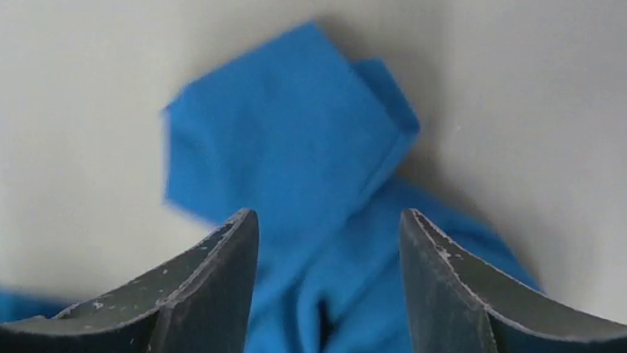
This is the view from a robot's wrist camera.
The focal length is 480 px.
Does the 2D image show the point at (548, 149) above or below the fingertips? Above.
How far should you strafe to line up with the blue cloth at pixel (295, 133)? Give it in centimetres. 1.6 centimetres left.
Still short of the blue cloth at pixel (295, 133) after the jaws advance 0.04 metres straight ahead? Yes.
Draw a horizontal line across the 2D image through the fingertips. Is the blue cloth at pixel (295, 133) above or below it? Above.
